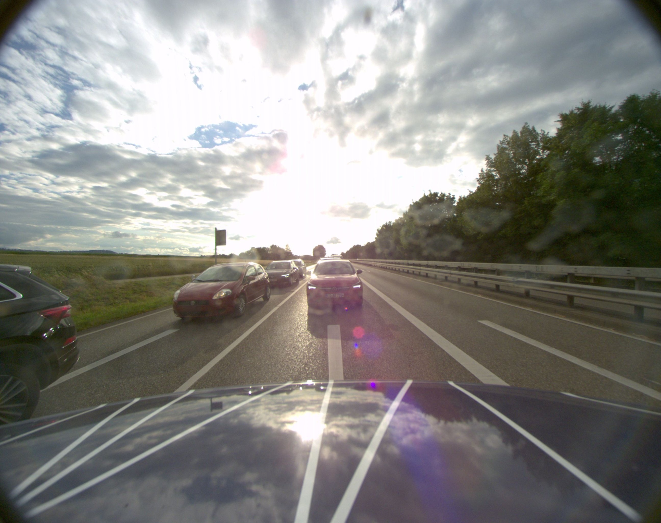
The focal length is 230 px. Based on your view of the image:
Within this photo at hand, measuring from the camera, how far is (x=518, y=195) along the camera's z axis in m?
22.1

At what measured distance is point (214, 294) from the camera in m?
5.88

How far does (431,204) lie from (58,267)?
45681mm

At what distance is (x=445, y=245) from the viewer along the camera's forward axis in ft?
126

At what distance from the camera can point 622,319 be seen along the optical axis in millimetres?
6065

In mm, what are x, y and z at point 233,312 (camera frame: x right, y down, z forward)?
(-2479, 1227, 5841)

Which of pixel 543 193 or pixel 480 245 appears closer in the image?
pixel 543 193

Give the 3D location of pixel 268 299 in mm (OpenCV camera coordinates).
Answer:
(-2389, 1340, 8756)

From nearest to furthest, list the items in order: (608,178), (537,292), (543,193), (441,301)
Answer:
(537,292) < (441,301) < (608,178) < (543,193)

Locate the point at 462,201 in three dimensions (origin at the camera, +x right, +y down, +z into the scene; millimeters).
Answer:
(14228, -6784, 25193)

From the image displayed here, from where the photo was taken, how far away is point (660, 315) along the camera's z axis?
4053mm

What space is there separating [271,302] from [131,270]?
15.6m

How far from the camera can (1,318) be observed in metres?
2.12

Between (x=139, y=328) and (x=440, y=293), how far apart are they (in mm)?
10660

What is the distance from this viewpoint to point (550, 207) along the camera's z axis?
17603 mm

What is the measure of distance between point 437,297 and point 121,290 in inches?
573

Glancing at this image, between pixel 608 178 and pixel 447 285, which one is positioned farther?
pixel 608 178

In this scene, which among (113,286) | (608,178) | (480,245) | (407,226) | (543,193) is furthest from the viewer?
(407,226)

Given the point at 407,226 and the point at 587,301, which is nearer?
the point at 587,301

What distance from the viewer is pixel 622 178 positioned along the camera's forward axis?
13.8 m

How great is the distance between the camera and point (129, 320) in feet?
22.6

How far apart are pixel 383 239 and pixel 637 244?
6234cm

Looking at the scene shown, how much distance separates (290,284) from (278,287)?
1177 mm
